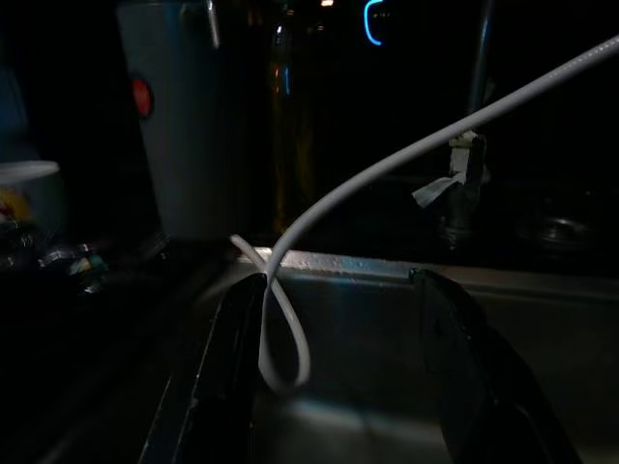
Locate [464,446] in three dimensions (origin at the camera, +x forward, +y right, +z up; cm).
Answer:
(7.3, 2.8, -4.2)

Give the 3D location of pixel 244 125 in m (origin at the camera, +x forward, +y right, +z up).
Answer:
(0.432, -0.078, 0.108)

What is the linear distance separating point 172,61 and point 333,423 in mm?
437

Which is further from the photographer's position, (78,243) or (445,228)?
(445,228)

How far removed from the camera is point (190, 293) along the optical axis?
0.388m

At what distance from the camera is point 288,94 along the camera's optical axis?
407 millimetres

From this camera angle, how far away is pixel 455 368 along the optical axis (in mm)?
81

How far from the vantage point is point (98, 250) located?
0.370 meters

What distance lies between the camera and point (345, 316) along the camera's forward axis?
434mm

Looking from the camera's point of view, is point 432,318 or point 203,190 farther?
point 203,190

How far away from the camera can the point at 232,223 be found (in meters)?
0.452

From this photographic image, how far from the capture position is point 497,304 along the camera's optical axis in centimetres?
39.8

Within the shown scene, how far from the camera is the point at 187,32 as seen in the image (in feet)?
1.187

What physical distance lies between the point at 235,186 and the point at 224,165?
2.8cm

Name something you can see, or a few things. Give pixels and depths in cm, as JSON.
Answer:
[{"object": "white hose", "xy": [291, 320], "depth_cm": 39.9}]

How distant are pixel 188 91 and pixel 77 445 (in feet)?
1.004

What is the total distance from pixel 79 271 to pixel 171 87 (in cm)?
19.2

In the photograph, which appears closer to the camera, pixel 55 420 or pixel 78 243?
pixel 55 420
